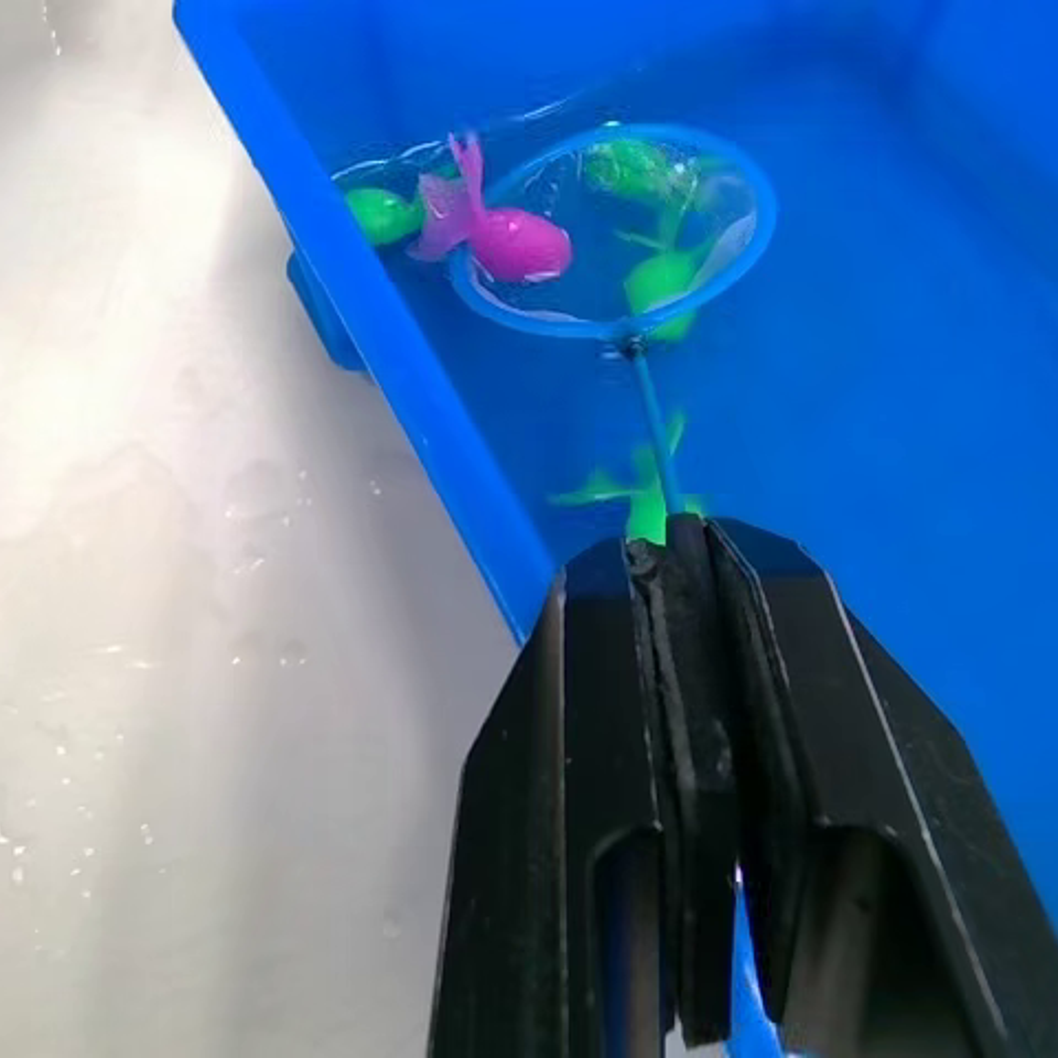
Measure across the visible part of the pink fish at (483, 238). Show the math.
Actual size ≈ 3.6 cm
Edges: (423, 175), (524, 281)
Apparent size = √((524 - 423)² + (281 - 175)²) = 146 px
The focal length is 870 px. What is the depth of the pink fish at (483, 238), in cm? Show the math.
Distance = focal length · actual size / apparent size = 870 · 3.6 / 146 = 21.5 cm
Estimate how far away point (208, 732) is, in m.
0.198
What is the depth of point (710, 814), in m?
0.060
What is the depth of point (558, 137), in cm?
23.0
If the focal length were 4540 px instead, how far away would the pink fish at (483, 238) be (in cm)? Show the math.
Distance = focal length · actual size / apparent size = 4540 · 3.6 / 146 = 111.9 cm
